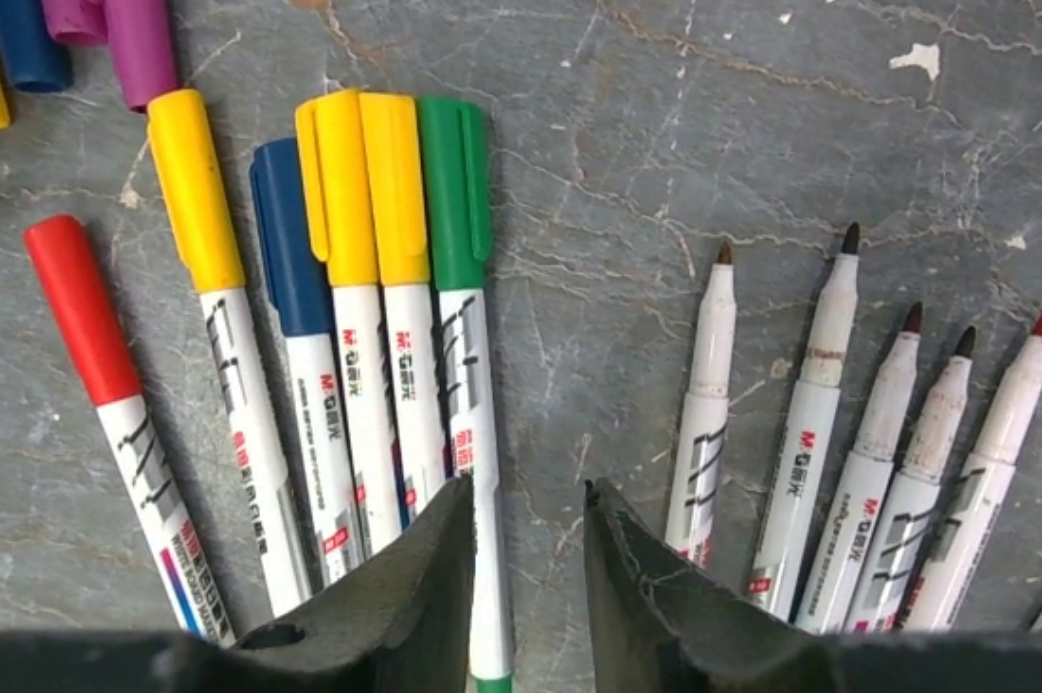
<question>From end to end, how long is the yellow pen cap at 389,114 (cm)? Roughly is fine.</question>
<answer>Looks like 4 centimeters.</answer>
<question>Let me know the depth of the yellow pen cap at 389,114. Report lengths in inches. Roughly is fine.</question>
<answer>I'd say 6 inches.</answer>
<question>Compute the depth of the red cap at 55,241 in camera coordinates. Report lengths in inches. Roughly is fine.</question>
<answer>Depth: 6 inches.</answer>
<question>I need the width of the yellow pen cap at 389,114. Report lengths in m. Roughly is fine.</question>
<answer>Probably around 0.01 meters.</answer>
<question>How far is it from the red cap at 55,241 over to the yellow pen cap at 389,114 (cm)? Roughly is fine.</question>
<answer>Roughly 8 centimeters.</answer>
